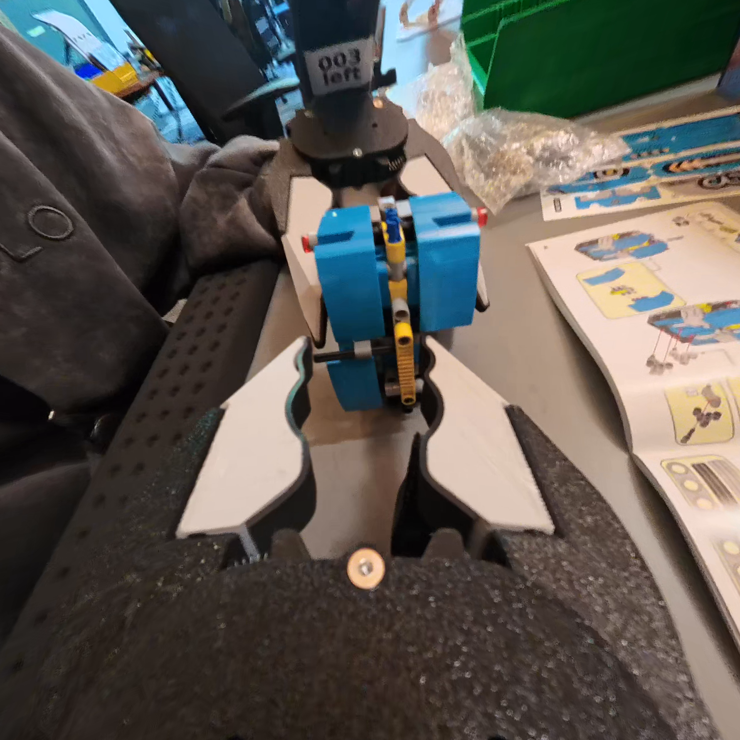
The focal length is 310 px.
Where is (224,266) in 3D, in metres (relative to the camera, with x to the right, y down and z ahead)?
(-0.164, -0.116, 0.348)

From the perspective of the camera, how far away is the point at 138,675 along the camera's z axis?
4.1cm

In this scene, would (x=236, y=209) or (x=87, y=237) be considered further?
(x=236, y=209)

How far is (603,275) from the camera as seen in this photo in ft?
0.707

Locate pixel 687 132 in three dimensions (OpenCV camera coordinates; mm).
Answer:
(290, -216, 283)

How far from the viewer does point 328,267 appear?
4.76 inches

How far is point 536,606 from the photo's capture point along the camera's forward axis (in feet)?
0.154

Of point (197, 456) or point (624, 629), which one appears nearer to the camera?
point (624, 629)

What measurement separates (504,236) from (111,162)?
35.3 cm

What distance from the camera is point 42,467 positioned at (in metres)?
0.234

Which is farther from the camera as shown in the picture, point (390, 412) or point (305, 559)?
point (390, 412)

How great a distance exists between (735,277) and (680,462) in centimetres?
12.6

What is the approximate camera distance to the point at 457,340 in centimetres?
23.0

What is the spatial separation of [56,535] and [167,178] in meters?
0.323

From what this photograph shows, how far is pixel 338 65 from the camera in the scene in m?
0.178

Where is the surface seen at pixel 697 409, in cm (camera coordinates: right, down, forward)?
(15.8, 1.9, 15.0)

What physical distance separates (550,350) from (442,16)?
1.012 m

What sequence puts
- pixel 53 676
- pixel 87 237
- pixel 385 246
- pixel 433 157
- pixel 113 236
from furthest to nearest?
pixel 113 236, pixel 87 237, pixel 433 157, pixel 385 246, pixel 53 676

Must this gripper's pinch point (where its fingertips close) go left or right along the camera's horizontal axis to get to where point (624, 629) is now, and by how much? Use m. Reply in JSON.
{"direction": "right", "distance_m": 0.040}

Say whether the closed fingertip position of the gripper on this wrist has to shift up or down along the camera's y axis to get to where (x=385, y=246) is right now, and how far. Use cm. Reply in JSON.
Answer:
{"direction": "up", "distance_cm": 3.7}

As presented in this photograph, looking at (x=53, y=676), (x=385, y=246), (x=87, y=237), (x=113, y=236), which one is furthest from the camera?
(x=113, y=236)

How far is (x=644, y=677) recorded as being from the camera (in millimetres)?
43

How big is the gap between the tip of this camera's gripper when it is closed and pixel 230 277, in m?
0.246

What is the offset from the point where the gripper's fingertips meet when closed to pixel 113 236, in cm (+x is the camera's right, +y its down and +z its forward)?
(-23.5, -10.8, 13.3)

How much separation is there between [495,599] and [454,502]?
20 mm

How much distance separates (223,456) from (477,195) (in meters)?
0.318

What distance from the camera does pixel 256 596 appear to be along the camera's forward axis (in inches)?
1.89
